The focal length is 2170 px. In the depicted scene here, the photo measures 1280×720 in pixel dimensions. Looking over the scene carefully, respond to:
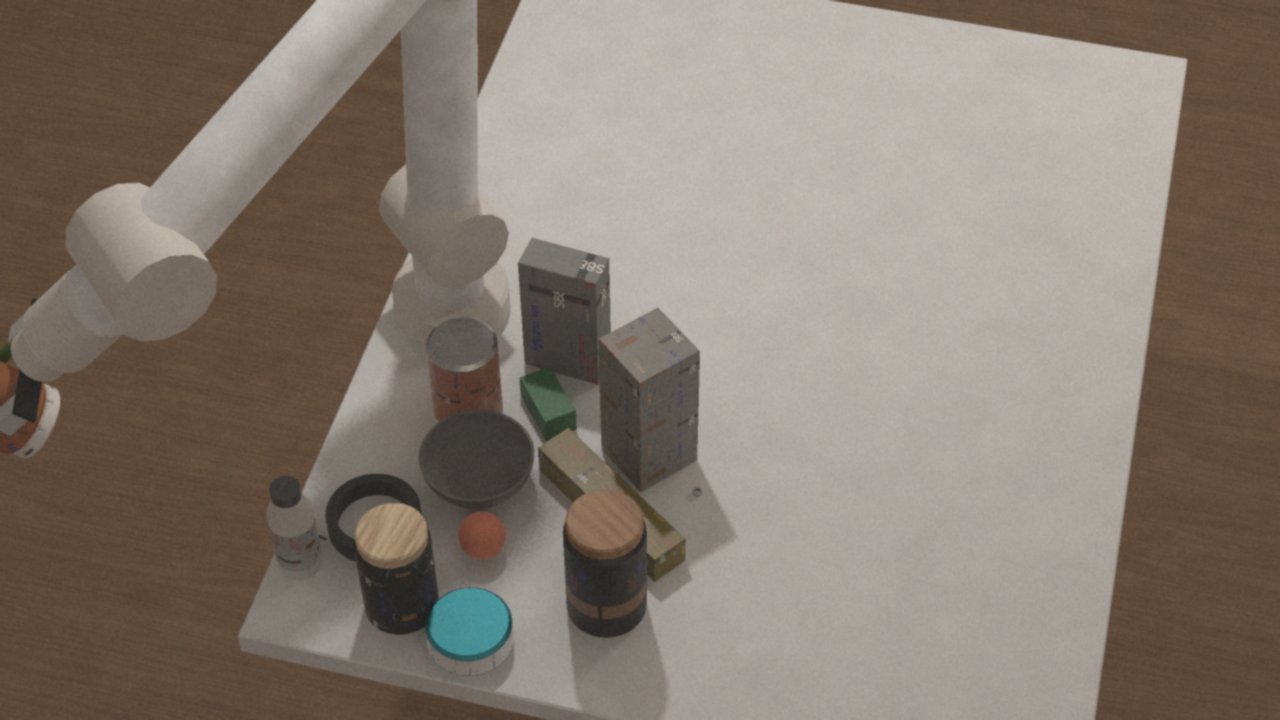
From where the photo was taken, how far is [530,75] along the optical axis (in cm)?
265.8

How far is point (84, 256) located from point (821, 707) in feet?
2.637

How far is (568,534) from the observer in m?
2.036

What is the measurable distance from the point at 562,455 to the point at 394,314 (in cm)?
30.1

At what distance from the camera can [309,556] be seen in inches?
84.85

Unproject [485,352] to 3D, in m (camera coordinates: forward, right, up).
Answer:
(2.226, -0.158, 0.008)

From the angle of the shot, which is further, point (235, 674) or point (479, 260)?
point (235, 674)

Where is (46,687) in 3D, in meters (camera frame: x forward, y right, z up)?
(2.977, -0.813, -0.448)

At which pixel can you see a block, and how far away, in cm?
[547, 403], 228.1 cm

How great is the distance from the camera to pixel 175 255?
1.886 m

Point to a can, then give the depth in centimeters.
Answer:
(464,367), 221.4 centimeters

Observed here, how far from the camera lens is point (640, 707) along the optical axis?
2081 mm

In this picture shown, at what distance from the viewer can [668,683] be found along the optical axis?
6.883 feet

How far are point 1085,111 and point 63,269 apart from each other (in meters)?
1.704

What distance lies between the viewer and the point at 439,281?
7.496 ft

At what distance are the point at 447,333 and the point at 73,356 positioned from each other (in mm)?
409

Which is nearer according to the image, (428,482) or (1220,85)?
(428,482)

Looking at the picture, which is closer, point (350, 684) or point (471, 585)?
point (471, 585)

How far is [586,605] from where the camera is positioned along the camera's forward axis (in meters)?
2.090
